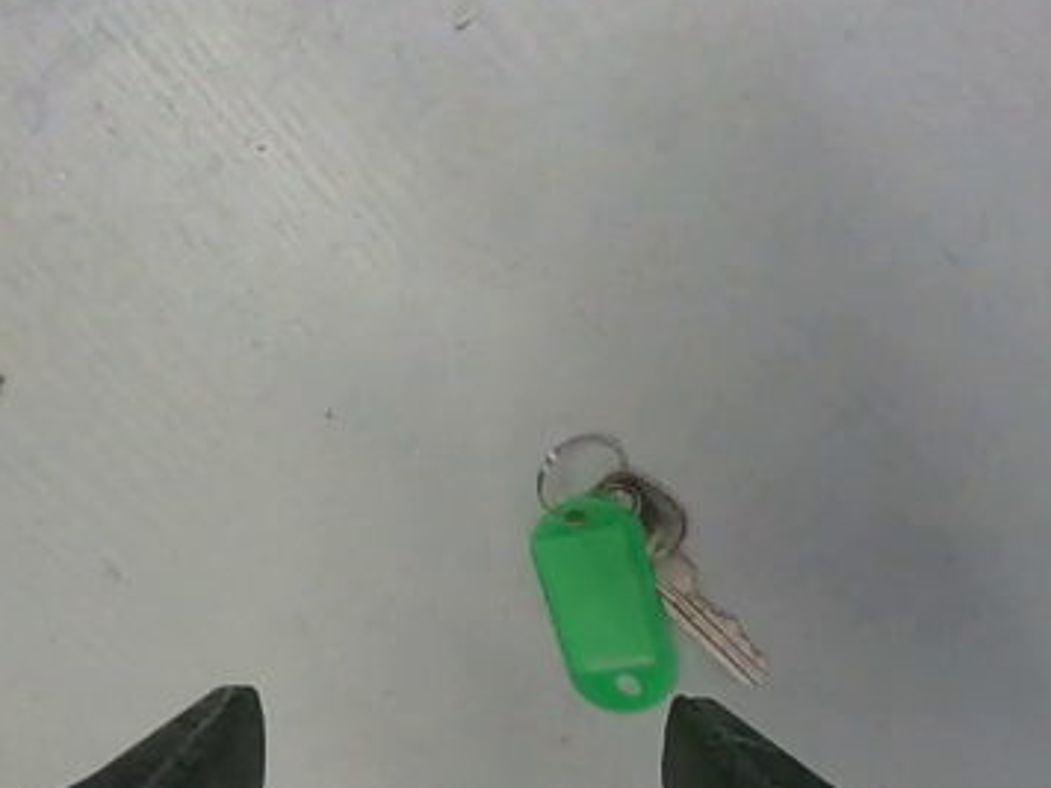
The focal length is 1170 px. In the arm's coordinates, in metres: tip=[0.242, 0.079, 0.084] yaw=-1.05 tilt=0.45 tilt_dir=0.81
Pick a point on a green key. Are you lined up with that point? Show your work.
Green key: at (586, 544)
Spot straight below the gripper: (527, 484)
Error right in the image ≈ 0.012 m
Error up in the image ≈ -0.010 m
Image right, in the arm's axes = (cos(yaw), sin(yaw)) = (cos(-1.05), sin(-1.05)) = (0.498, -0.867)
Image up, in the arm's axes = (-sin(yaw), cos(yaw)) = (0.867, 0.498)
Move = error right × image right + error up × image up = 0.012 × (0.498, -0.867) + (-0.010) × (0.867, 0.498) = (-0.003, -0.015) m
New position = tip + move = (0.242, 0.079) + (-0.003, -0.015) = (0.239, 0.064) m
Distance to move = √((-0.003)² + (-0.015)²) = 0.015 m
Lined up (within 0.02 m)? 0.015 < 0.02, so yes
